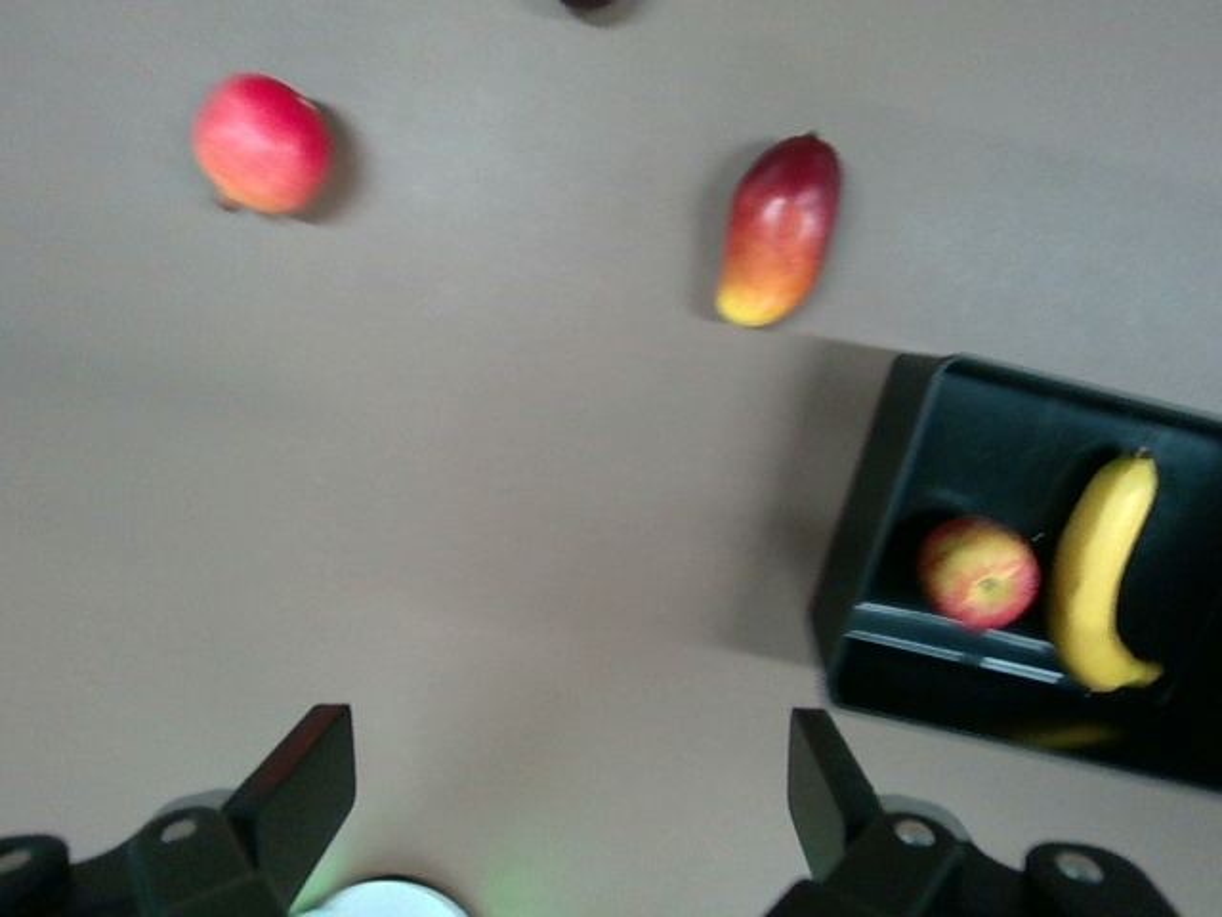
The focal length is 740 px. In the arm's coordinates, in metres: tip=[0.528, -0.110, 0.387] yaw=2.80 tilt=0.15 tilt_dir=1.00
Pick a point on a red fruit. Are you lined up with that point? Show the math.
Red fruit: pixel (787, 199)
Where the gripper would land: (620, 428)
Error right in the picture ≈ 0.105 m
Error up in the picture ≈ 0.152 m
Picture right, in the arm's axes = (cos(yaw), sin(yaw)) = (cos(2.80), sin(2.80)) = (-0.942, 0.335)
Picture up, in the arm's axes = (-sin(yaw), cos(yaw)) = (-0.335, -0.942)
Move = error right · picture right + error up · picture up = 0.105 · (-0.942, 0.335) + 0.152 · (-0.335, -0.942) = (-0.150, -0.108) m
New position = tip + move = (0.528, -0.110) + (-0.150, -0.108) = (0.378, -0.218) m
Distance to move = √((-0.150)² + (-0.108)²) = 0.185 m
Lined up (within 0.02 m)? 0.185 ≥ 0.02, so no
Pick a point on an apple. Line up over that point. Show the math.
Apple: pixel (978, 568)
Where the gripper would land: (620, 428)
Error right in the picture ≈ 0.240 m
Error up in the picture ≈ -0.083 m
Picture right, in the arm's axes = (cos(yaw), sin(yaw)) = (cos(2.80), sin(2.80)) = (-0.942, 0.335)
Picture up, in the arm's axes = (-sin(yaw), cos(yaw)) = (-0.335, -0.942)
Move = error right · picture right + error up · picture up = 0.240 · (-0.942, 0.335) + (-0.083) · (-0.335, -0.942) = (-0.198, 0.159) m
New position = tip + move = (0.528, -0.110) + (-0.198, 0.159) = (0.330, 0.049) m
Distance to move = √((-0.198)² + 0.159²) = 0.254 m
Already lined up (within 0.02 m)? 0.254 ≥ 0.02, so no
